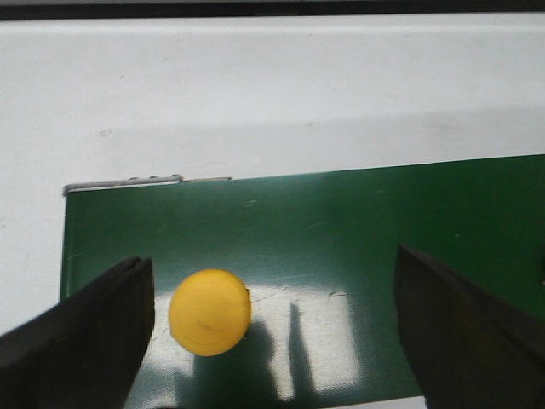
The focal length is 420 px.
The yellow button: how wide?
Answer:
approximately 3.3 cm
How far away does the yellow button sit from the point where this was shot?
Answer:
approximately 16.9 cm
